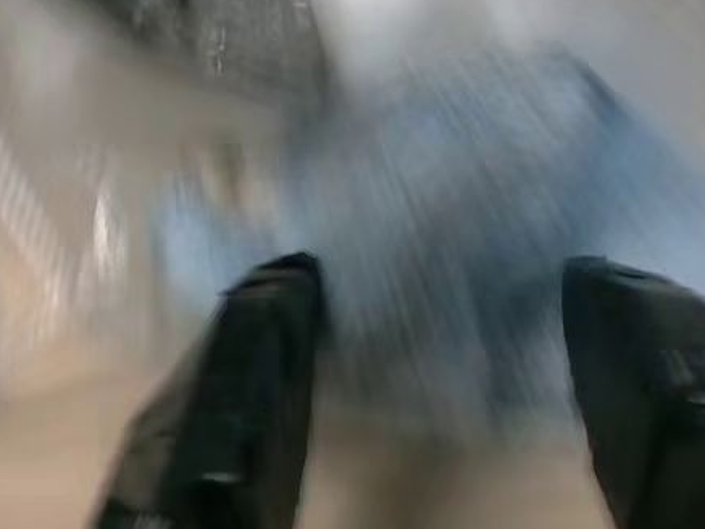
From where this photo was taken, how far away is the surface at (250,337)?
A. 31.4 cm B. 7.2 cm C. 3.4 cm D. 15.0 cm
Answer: B
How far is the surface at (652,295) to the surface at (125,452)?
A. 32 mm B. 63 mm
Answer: B
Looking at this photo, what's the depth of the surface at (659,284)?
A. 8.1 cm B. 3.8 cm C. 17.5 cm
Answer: A
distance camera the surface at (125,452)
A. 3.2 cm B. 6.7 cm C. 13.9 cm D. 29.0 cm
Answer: B
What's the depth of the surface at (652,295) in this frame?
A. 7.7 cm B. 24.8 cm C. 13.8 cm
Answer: A
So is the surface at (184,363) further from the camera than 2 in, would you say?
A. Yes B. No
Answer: A
